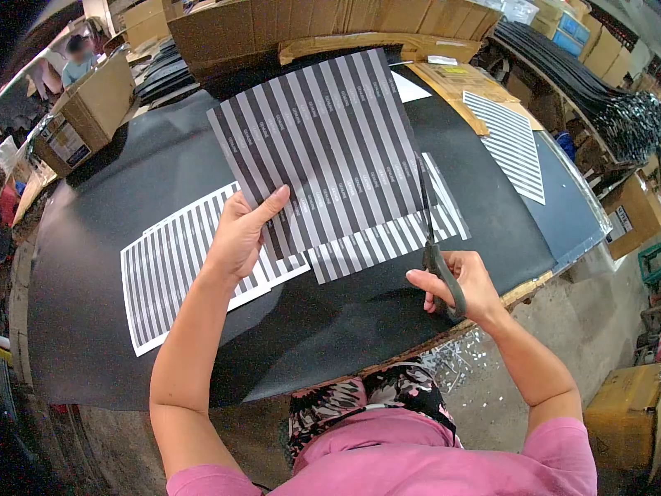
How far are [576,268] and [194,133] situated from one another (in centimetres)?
201.8

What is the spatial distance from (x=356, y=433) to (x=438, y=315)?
0.25 meters

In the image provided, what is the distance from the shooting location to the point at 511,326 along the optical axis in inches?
8.89

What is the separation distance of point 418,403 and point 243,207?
1.580ft

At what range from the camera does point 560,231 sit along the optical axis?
352 millimetres

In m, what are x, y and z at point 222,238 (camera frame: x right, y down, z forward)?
(-0.115, -0.010, 0.252)

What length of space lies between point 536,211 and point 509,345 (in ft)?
1.00

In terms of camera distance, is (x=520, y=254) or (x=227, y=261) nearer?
(x=227, y=261)

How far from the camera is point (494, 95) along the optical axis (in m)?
0.54

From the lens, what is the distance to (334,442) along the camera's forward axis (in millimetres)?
336

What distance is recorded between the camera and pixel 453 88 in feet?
1.80

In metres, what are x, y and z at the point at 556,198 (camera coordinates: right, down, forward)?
(0.493, -0.109, 0.383)

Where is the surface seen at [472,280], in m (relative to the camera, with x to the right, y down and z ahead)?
(0.155, 0.037, 0.245)

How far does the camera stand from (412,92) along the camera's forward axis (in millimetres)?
515

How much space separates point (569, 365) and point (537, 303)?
0.44m

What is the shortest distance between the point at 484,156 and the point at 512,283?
0.27 m

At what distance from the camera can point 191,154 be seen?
18.33 inches

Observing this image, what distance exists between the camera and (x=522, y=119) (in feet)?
1.60

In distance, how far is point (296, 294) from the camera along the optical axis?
0.35 meters

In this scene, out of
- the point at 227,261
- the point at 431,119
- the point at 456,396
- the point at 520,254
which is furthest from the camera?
the point at 456,396

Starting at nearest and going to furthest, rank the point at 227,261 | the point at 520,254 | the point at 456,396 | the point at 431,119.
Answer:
the point at 227,261
the point at 520,254
the point at 431,119
the point at 456,396

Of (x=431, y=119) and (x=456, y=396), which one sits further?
(x=456, y=396)
